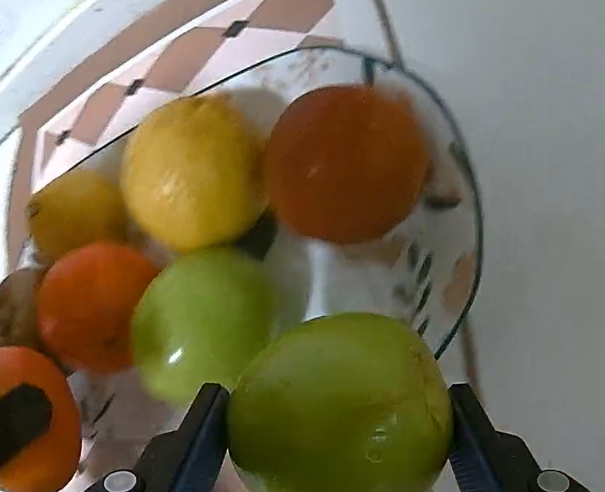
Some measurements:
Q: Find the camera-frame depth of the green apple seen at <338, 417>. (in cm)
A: 8.7 cm
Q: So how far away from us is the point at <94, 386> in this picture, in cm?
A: 23.5 cm
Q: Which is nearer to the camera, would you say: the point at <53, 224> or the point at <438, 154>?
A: The point at <438, 154>
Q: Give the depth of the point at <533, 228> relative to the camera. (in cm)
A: 15.7 cm
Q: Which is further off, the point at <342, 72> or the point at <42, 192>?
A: The point at <42, 192>
